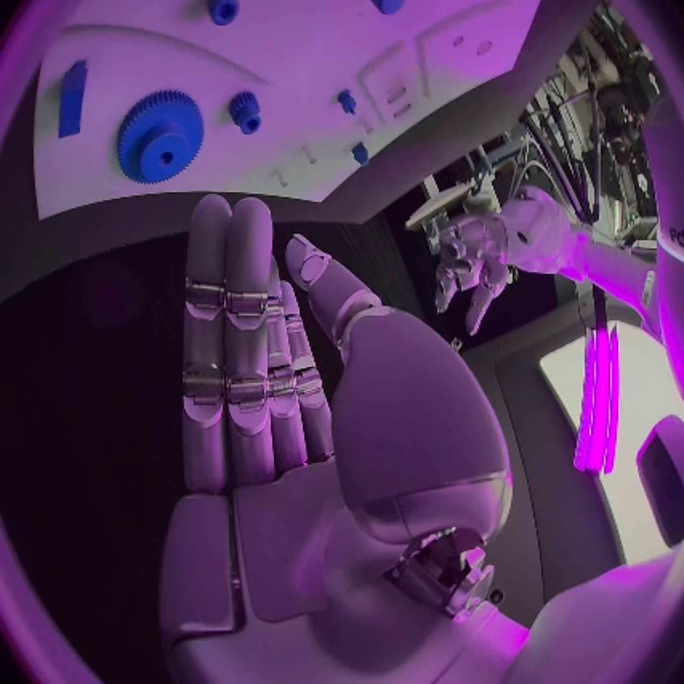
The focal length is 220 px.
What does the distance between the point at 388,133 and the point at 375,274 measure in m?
1.396

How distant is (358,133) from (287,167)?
98 mm

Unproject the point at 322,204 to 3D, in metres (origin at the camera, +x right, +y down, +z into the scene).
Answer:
(-0.040, -0.226, 0.408)

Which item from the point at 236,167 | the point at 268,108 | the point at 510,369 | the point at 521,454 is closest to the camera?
the point at 268,108

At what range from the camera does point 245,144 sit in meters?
0.151

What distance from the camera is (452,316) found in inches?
104.36

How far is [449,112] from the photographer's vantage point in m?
0.256

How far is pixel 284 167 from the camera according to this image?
21.7cm

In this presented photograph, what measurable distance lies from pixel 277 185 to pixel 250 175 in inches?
2.20

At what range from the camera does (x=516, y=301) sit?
220.0cm

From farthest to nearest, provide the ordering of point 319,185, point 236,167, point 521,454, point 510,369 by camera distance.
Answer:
1. point 510,369
2. point 521,454
3. point 319,185
4. point 236,167

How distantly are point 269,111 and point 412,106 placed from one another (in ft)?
0.605

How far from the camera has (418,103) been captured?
0.651ft

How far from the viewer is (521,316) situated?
86.93 inches

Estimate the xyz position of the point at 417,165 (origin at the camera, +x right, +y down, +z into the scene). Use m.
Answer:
(0.189, -0.352, 0.452)

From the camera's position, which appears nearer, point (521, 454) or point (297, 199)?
point (297, 199)

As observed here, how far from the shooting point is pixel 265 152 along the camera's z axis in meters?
0.176

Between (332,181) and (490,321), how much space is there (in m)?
2.893

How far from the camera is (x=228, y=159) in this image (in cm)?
15.3

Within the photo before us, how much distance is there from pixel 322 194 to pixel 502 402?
213.7 centimetres

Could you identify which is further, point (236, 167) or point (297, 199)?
point (297, 199)

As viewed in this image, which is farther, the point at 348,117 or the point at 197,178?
the point at 348,117

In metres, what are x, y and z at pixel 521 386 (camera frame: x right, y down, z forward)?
(1.720, 0.358, 1.640)
